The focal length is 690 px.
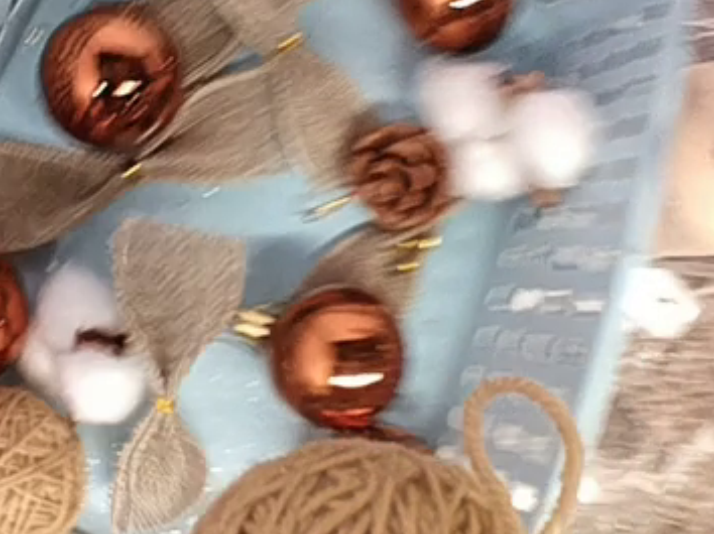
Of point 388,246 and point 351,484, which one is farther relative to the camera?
point 388,246

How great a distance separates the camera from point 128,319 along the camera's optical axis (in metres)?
0.204

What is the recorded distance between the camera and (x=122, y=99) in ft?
0.616

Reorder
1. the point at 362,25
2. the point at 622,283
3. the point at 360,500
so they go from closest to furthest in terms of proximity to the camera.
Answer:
the point at 360,500, the point at 622,283, the point at 362,25

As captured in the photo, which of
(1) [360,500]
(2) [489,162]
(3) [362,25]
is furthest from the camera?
(3) [362,25]

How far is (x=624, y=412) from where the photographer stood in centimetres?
28.9

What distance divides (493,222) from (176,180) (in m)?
0.119

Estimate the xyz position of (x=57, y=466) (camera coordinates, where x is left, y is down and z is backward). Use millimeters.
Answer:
(85, 58, -180)

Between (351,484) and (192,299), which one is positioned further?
(192,299)

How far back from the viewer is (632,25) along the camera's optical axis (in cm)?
21.4

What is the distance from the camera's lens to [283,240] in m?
0.243

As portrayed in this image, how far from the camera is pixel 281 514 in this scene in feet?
0.264

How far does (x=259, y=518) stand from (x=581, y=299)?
14.5cm

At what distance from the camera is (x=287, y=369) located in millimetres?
208

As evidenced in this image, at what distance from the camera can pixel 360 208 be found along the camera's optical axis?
0.251 meters

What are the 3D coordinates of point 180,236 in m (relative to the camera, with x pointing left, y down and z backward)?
(0.059, -0.010, -0.226)

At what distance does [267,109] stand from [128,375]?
0.106 metres

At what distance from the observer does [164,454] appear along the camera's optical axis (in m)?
0.209

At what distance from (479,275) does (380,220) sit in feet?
0.142

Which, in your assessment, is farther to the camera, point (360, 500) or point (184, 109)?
point (184, 109)

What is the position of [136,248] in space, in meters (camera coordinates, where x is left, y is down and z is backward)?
(0.072, -0.006, -0.220)

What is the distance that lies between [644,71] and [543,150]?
43 millimetres

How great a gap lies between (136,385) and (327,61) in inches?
5.23
